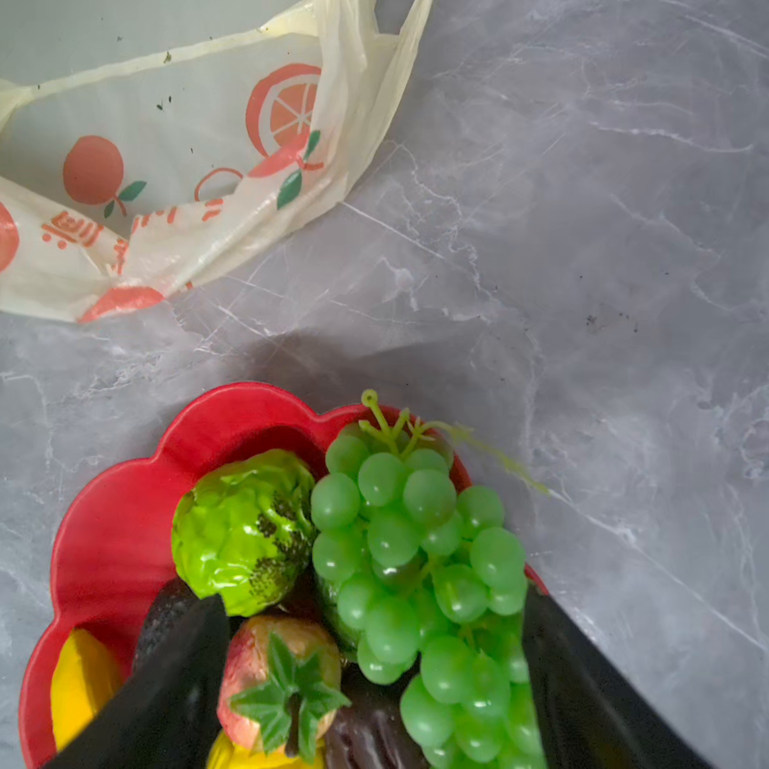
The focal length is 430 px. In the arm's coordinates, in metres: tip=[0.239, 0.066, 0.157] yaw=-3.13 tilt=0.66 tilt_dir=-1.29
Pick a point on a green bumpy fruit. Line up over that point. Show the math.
Green bumpy fruit: pixel (243, 530)
Going straight down, the gripper lands at: (397, 558)
Offset right in the image ≈ -0.067 m
Offset up in the image ≈ 0.003 m
Image right, in the arm's axes = (cos(yaw), sin(yaw)) = (cos(-3.13), sin(-3.13)) = (-1.000, -0.012)
Image up, in the arm's axes = (-sin(yaw), cos(yaw)) = (0.012, -1.000)
Move = offset right × image right + offset up × image up = -0.067 × (-1.000, -0.012) + 0.003 × (0.012, -1.000) = (0.067, -0.002) m
Target = tip + move = (0.239, 0.066) + (0.067, -0.002) = (0.306, 0.064) m
Length of the move = √(0.067² + (-0.002)²) = 0.067 m
Lined up before the move (within 0.02 m)? 0.067 ≥ 0.02, so no
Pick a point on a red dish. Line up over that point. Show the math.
Red dish: pixel (110, 570)
Going straight down, the gripper lands at: (397, 558)
Offset right in the image ≈ -0.163 m
Offset up in the image ≈ -0.025 m
Image right, in the arm's axes = (cos(yaw), sin(yaw)) = (cos(-3.13), sin(-3.13)) = (-1.000, -0.012)
Image up, in the arm's axes = (-sin(yaw), cos(yaw)) = (0.012, -1.000)
Move = offset right × image right + offset up × image up = -0.163 × (-1.000, -0.012) + (-0.025) × (0.012, -1.000) = (0.163, 0.027) m
Target = tip + move = (0.239, 0.066) + (0.163, 0.027) = (0.402, 0.093) m
Length of the move = √(0.163² + 0.027²) = 0.165 m
Lined up before the move (within 0.02 m)? 0.165 ≥ 0.02, so no
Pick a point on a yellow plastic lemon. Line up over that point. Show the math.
Yellow plastic lemon: pixel (84, 687)
Going straight down, the gripper lands at: (397, 558)
Offset right in the image ≈ -0.151 m
Offset up in the image ≈ -0.066 m
Image right, in the arm's axes = (cos(yaw), sin(yaw)) = (cos(-3.13), sin(-3.13)) = (-1.000, -0.012)
Image up, in the arm's axes = (-sin(yaw), cos(yaw)) = (0.012, -1.000)
Move = offset right × image right + offset up × image up = -0.151 × (-1.000, -0.012) + (-0.066) × (0.012, -1.000) = (0.150, 0.068) m
Target = tip + move = (0.239, 0.066) + (0.150, 0.068) = (0.389, 0.134) m
Length of the move = √(0.150² + 0.068²) = 0.165 m
Lined up before the move (within 0.02 m)? 0.165 ≥ 0.02, so no
